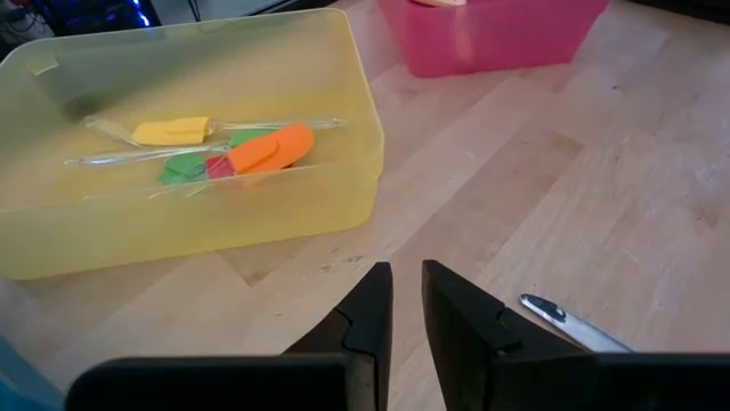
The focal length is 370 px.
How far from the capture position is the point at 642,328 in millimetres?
197

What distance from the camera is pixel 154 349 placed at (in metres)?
0.20

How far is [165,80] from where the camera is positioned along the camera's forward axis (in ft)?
1.08

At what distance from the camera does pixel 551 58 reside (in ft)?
1.15

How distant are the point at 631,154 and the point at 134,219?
0.34 meters

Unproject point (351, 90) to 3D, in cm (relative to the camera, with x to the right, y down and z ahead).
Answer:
(-1.3, -9.4, 29.3)

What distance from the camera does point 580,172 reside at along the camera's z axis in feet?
0.89

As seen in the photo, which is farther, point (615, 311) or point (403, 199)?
point (403, 199)

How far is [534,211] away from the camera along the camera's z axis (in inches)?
9.85

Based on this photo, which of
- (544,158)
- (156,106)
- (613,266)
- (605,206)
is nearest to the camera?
(613,266)

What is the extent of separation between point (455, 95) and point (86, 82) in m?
0.32

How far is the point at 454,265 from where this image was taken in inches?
8.88

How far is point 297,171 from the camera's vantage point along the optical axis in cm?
19.1

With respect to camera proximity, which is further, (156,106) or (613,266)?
(156,106)

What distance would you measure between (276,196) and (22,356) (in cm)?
16.2

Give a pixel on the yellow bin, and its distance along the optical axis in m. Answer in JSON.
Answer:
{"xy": [342, 217], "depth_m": 0.237}

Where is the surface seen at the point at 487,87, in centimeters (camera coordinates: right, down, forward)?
(11.2, -11.4, 34.5)

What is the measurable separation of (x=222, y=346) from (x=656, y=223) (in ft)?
0.92
